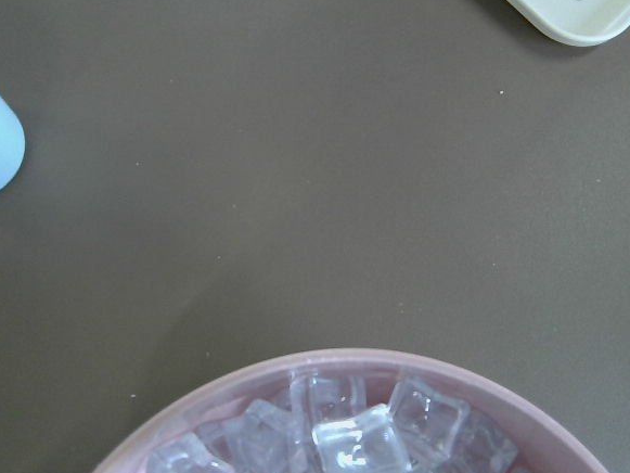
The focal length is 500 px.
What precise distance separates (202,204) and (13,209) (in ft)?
0.309

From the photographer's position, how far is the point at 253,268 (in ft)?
0.836

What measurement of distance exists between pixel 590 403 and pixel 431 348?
0.277 feet

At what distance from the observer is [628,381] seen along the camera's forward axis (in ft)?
0.821

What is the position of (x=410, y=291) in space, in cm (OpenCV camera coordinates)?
(4.9, 2.8, 25.5)

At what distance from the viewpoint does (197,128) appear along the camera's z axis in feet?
0.878

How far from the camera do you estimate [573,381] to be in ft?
0.818

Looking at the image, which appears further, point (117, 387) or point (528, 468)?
point (117, 387)

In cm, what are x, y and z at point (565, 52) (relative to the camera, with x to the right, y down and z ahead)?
(14.3, -10.5, 28.2)

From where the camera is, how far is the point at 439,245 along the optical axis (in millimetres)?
260

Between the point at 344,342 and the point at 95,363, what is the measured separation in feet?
0.396

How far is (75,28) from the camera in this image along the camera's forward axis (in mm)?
276

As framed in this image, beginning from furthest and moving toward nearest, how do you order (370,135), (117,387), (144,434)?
(370,135) > (117,387) > (144,434)

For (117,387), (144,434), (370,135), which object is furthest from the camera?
(370,135)

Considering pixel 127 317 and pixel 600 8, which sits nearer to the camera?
pixel 127 317

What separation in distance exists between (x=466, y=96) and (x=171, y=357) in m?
0.208

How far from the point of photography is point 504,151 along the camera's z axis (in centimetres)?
27.0

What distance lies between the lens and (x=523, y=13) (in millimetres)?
280

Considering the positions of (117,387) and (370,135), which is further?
(370,135)

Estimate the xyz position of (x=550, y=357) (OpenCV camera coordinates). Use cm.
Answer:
(11.9, 6.1, 25.1)

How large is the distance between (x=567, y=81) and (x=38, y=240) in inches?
11.64

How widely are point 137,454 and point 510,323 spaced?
18.3 cm

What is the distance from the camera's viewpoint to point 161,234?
25.7 cm
